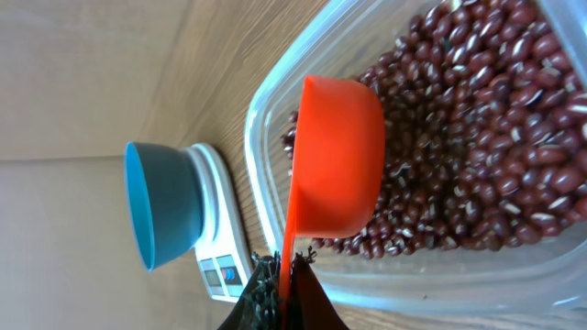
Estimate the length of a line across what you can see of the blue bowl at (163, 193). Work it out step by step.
Actual size ≈ 13.8 cm
Edge pixels: (154, 144), (176, 256)
Apparent size = sqrt((176 - 154)^2 + (256 - 144)^2) = 114 px
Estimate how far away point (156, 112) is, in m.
0.691
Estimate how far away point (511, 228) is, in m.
0.097
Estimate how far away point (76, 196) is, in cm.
98.1
